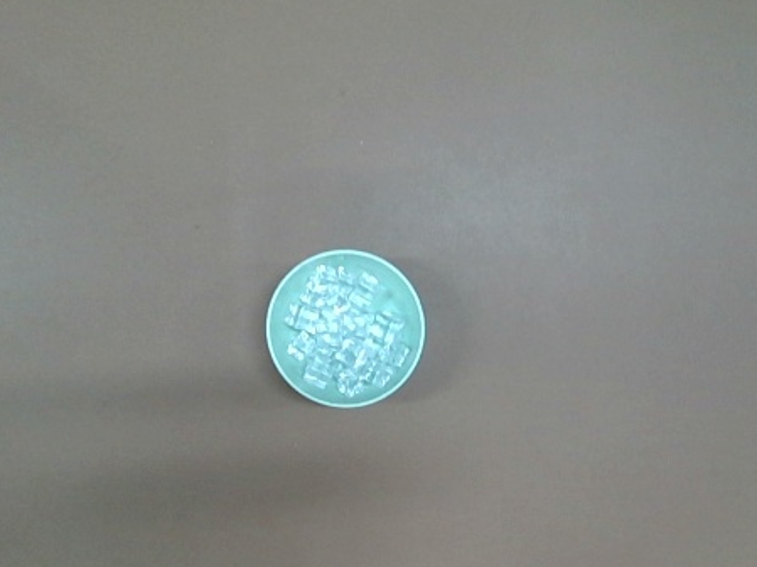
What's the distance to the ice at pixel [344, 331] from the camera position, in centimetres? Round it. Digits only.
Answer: 58
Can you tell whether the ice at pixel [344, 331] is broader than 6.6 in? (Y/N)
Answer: N
